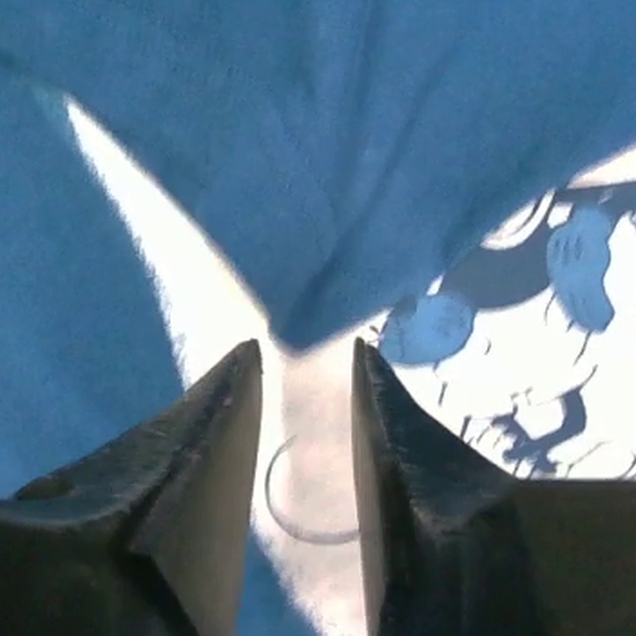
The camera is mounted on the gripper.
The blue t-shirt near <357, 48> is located 70 millimetres from the end effector's fingertips.
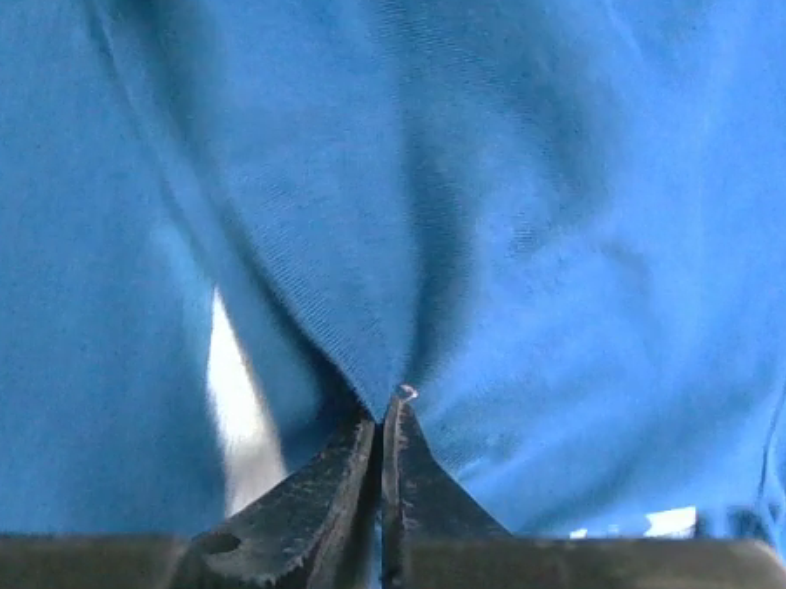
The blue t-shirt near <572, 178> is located 67 millimetres from the end effector's fingertips.
